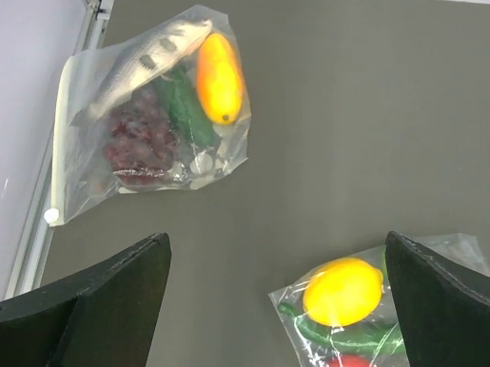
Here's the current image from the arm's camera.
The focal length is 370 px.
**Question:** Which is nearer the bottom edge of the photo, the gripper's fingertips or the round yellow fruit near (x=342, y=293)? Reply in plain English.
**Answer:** The round yellow fruit near (x=342, y=293) is nearer the bottom of the photo than the gripper's fingertips.

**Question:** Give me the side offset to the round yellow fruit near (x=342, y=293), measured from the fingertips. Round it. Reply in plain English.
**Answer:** The left/right gap between the gripper fingers and the round yellow fruit near (x=342, y=293) measures 7 centimeters right.

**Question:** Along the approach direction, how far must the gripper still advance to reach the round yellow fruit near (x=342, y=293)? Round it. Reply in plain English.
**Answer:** The round yellow fruit near (x=342, y=293) lies ahead of the gripper tips, along the gripper axis, by 8 centimeters.

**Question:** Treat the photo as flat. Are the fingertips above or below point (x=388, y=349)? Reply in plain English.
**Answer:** In the photo, the fingertips are above point (x=388, y=349).

